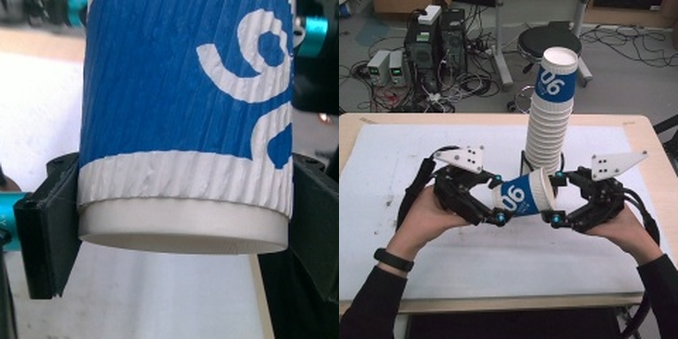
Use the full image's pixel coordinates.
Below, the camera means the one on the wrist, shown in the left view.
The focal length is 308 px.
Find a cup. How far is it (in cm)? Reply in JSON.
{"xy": [187, 106], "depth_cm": 7.2}
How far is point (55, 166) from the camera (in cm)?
9.2
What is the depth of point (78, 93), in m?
0.43
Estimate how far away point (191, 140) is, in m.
0.07
